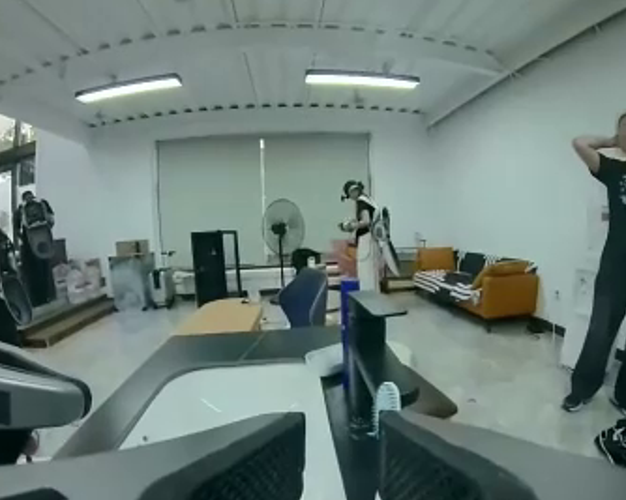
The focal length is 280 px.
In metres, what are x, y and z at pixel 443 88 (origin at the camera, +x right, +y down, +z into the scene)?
(1.720, -2.244, 3.369)

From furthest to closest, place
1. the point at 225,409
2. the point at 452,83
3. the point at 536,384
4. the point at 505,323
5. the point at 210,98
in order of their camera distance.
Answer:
the point at 210,98, the point at 452,83, the point at 505,323, the point at 536,384, the point at 225,409

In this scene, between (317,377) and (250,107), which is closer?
(317,377)

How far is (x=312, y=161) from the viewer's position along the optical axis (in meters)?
4.420

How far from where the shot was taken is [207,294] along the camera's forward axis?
360.4 centimetres

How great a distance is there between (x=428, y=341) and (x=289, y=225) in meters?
2.453

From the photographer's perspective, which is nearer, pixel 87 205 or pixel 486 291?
pixel 486 291

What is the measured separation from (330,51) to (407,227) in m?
2.829

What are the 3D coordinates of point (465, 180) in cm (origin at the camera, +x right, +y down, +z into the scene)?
(205.5, -97.9, 348.3)

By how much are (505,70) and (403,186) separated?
7.439 ft

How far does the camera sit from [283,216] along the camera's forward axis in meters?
3.952

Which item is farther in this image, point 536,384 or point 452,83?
point 452,83

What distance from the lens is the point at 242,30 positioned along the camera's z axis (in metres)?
2.248

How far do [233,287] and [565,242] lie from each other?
405.9cm

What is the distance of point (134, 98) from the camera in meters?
3.340

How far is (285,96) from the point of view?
12.530ft

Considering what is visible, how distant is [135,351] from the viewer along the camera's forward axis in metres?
2.384

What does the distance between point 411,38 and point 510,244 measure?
7.905 ft

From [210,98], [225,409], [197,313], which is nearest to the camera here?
[225,409]

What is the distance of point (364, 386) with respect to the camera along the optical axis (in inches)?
12.89

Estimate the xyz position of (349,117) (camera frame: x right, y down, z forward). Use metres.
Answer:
(0.546, -2.121, 4.278)

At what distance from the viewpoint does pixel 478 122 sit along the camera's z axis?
3112mm

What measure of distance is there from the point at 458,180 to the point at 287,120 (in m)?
2.699
